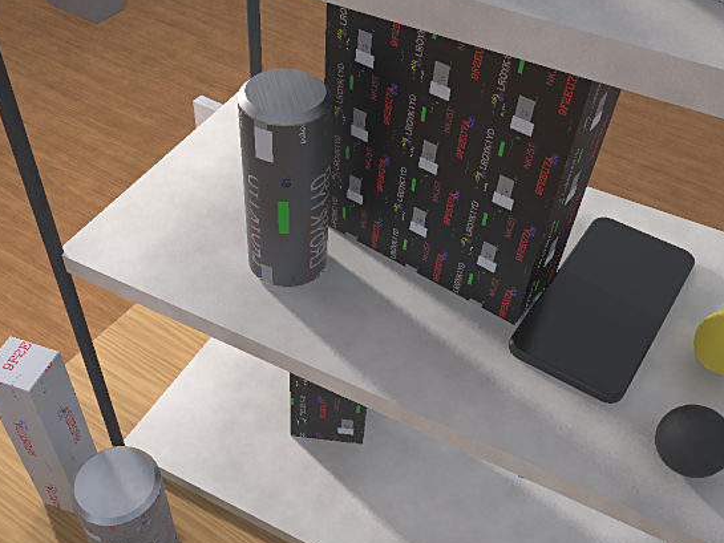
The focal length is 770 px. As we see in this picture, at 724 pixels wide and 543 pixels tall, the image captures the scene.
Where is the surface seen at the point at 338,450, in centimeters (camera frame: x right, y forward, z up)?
(-2.2, 70.7, -16.6)

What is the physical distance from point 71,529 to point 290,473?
7.70 inches

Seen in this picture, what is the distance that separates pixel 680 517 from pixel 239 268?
307 millimetres

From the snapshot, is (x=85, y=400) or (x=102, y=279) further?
(x=85, y=400)

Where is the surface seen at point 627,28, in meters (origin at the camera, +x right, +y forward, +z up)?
(0.089, 0.268, 0.081)

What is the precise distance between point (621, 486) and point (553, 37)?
260 millimetres

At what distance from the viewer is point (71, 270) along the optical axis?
527 millimetres

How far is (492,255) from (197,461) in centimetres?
36.2

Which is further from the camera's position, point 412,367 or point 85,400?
point 85,400

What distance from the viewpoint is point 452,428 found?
44.1 cm

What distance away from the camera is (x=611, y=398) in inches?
17.94

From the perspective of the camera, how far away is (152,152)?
2236 millimetres

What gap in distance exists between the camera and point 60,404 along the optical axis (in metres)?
0.573

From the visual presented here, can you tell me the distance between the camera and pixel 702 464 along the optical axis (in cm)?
40.4

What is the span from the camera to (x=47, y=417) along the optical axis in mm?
560

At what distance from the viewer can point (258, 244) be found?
19.19 inches

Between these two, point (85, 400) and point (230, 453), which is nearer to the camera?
point (230, 453)

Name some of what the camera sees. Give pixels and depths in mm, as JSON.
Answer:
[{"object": "ball", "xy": [695, 441], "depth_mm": 403}, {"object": "can", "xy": [286, 174], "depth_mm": 440}]
